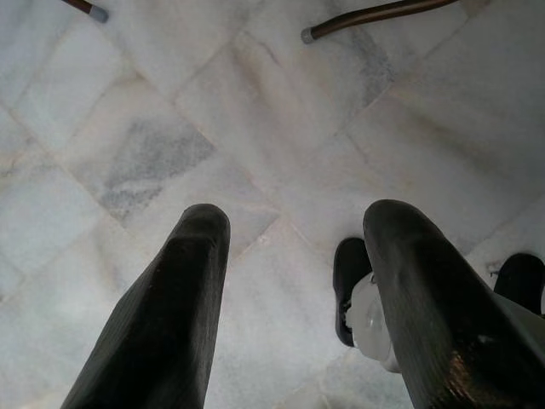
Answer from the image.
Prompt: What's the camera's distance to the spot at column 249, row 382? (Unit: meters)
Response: 0.669m

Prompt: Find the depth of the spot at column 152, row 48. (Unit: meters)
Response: 0.700m

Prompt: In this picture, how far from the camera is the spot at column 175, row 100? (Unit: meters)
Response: 0.692m

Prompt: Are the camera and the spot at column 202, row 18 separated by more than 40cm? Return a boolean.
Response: true

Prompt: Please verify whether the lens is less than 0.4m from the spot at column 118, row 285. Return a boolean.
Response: false

